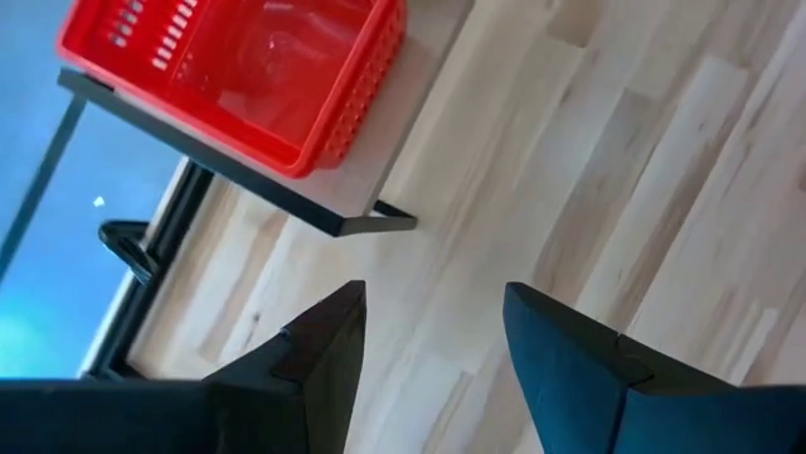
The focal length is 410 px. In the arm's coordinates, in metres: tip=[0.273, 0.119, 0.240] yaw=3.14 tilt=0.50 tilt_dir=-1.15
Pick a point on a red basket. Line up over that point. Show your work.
Red basket: at (261, 69)
Where the gripper would land: (482, 281)
Error right in the image: about -0.124 m
Error up in the image: about 0.131 m
Image right, in the arm's axes = (cos(yaw), sin(yaw)) = (cos(3.14), sin(3.14)) = (-1.000, 0.002)
Image up, in the arm's axes = (-sin(yaw), cos(yaw)) = (-0.002, -1.000)
Move = error right * image right + error up * image up = -0.124 * (-1.000, 0.002) + 0.131 * (-0.002, -1.000) = (0.124, -0.131) m
Target = tip + move = (0.273, 0.119) + (0.124, -0.131) = (0.397, -0.012) m
Length of the move = sqrt(0.124^2 + (-0.131)^2) = 0.180 m
Lined up before the move (within 0.02 m)? 0.180 >= 0.02, so no
